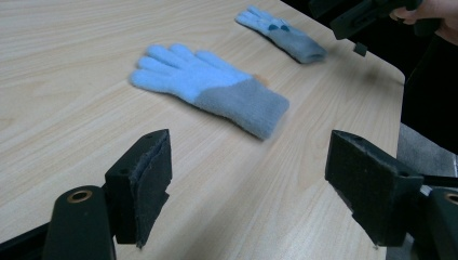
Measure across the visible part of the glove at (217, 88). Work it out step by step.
Physical size ≈ 12.9 cm
Opposite edges: (144, 57), (281, 115)
Size in pixels = sqrt((281 - 144)^2 + (115 - 57)^2) = 149 px
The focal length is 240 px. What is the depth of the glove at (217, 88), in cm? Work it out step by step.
Distance from the camera = focal length * physical size / size in pixels = 240 * 12.9 / 149 = 20.8 cm
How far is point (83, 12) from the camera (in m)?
0.23
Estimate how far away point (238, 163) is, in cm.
17.0
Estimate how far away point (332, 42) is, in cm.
37.9
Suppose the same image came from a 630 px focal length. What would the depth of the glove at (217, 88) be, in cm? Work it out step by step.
Distance from the camera = focal length * physical size / size in pixels = 630 * 12.9 / 149 = 54.5 cm
